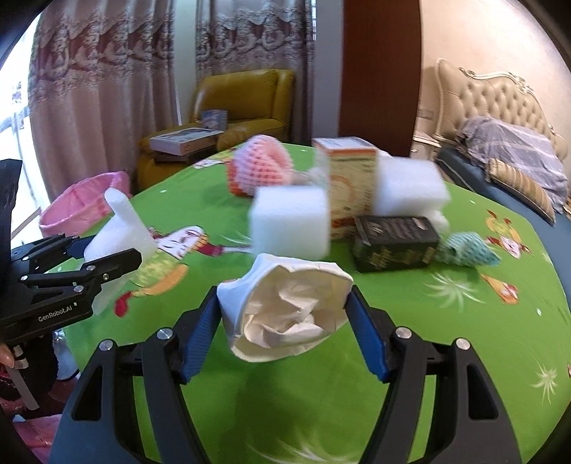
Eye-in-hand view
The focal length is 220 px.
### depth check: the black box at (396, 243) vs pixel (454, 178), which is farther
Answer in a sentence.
In terms of distance to the camera, between the black box at (396, 243) and pixel (454, 178) the larger belongs to pixel (454, 178).

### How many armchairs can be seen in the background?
One

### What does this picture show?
A black gripper is at a crumpled white object on a table with a green patterned cover, with boxes and other items behind it and a bed and an armchair in the background.

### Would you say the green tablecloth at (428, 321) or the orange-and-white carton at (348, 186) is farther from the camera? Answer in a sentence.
Depth comparison of the green tablecloth at (428, 321) and the orange-and-white carton at (348, 186): the farther is the orange-and-white carton.

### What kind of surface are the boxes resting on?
A green patterned tablecloth

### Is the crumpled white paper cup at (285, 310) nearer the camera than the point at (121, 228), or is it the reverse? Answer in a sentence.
Measured from the camera, the closer of the crumpled white paper cup at (285, 310) and the point at (121, 228) is the crumpled white paper cup.

